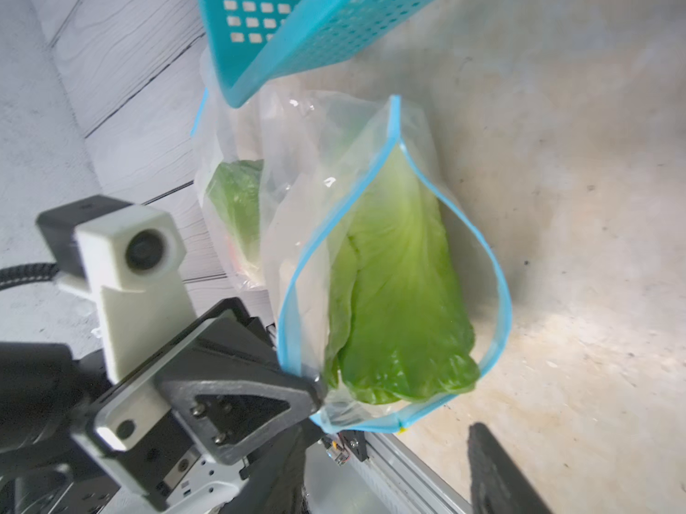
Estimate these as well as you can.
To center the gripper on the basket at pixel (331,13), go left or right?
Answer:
Left.
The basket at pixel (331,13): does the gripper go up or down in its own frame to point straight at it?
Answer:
Up.
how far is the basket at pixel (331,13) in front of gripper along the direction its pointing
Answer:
~9.4cm.
